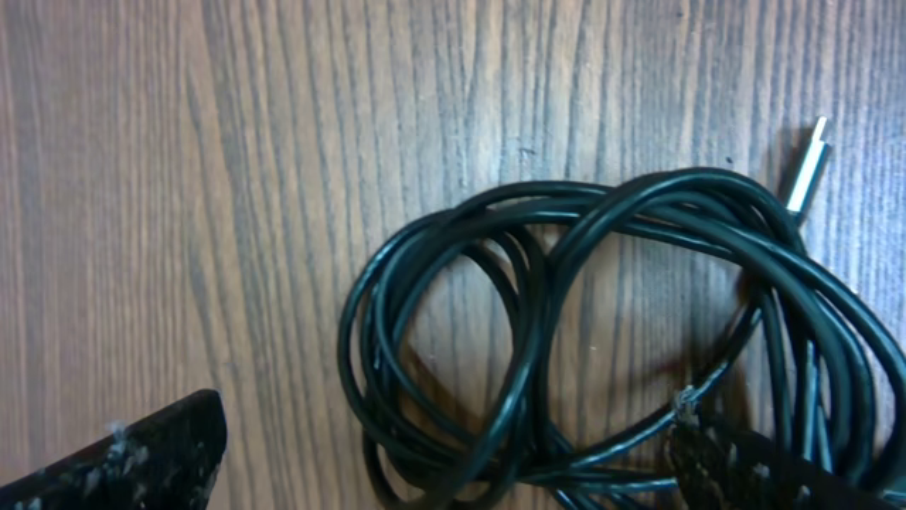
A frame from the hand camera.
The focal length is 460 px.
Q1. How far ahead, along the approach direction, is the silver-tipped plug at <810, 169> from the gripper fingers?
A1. 2.4 in.

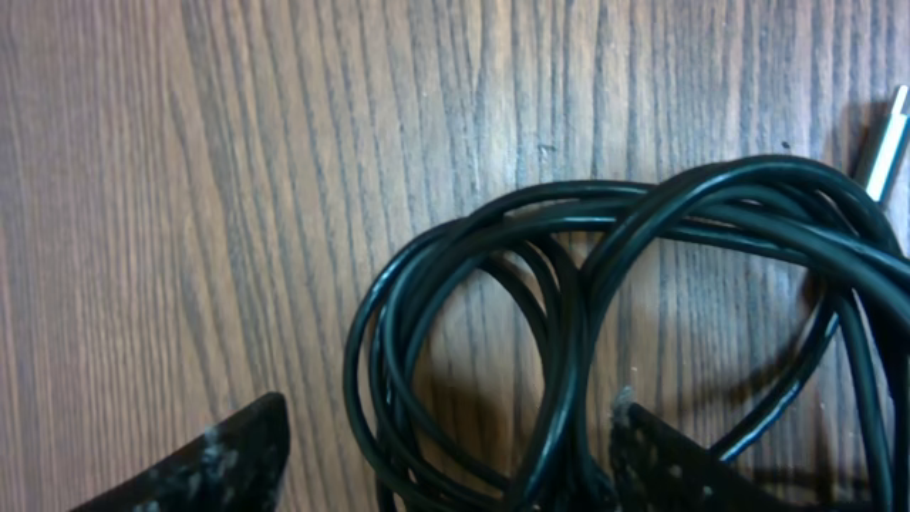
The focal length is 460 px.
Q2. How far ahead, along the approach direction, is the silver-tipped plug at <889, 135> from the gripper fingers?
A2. 1.7 in.

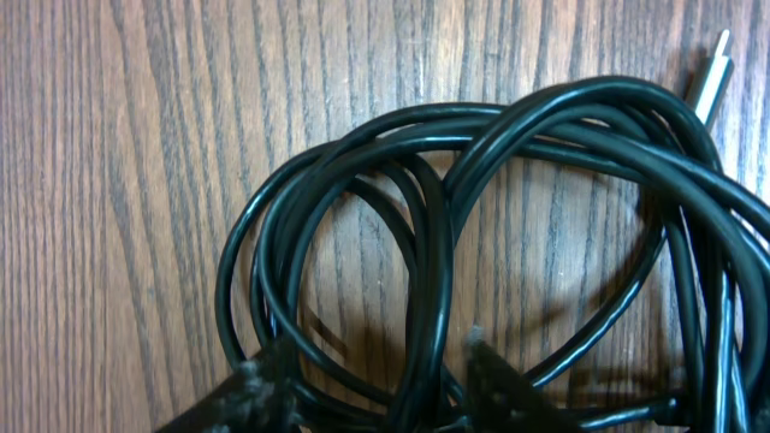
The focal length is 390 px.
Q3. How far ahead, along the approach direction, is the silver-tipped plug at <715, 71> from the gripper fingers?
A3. 1.5 in.

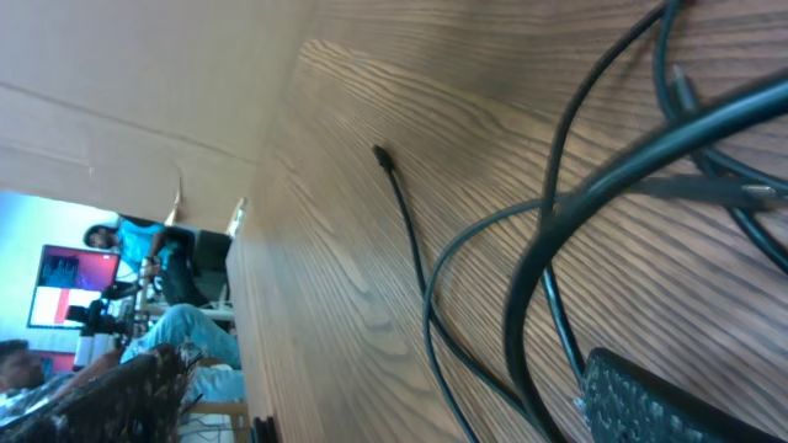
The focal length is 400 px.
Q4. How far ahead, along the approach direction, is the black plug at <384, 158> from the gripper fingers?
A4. 9.7 in.

